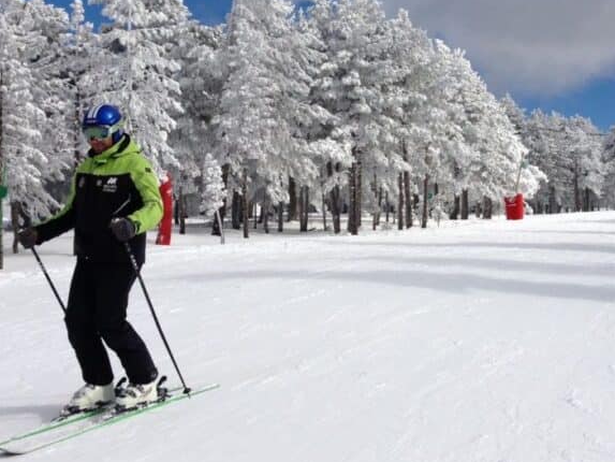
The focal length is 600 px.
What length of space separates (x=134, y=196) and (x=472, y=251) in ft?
44.6

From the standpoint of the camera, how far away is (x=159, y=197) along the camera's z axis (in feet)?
15.9

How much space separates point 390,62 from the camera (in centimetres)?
3160

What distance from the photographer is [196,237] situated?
31.6 meters

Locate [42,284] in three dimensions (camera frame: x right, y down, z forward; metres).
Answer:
(-5.62, 1.09, 13.73)

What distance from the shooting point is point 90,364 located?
4.84 m

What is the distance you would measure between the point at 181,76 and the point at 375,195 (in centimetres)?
1456

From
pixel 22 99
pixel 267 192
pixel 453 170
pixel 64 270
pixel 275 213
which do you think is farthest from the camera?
pixel 275 213

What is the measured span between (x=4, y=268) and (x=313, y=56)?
17604 mm

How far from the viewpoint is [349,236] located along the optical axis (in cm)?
2542

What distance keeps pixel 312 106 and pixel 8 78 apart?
13.8 m

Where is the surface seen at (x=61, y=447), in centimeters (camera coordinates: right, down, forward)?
(-160, 142, 431)

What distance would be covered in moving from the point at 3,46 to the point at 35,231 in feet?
84.6

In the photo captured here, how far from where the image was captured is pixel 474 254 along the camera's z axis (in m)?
16.3

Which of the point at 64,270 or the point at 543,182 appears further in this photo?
the point at 543,182

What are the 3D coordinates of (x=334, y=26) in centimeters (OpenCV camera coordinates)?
(151, -1143, 3292)

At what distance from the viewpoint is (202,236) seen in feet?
108

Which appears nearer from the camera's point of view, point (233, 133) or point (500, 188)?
point (233, 133)

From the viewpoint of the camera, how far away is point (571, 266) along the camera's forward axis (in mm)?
13100

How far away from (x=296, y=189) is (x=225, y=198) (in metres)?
11.8

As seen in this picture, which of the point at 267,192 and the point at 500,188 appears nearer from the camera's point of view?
the point at 267,192

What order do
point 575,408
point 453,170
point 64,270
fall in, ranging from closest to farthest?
point 575,408, point 64,270, point 453,170

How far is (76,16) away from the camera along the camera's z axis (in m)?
37.1
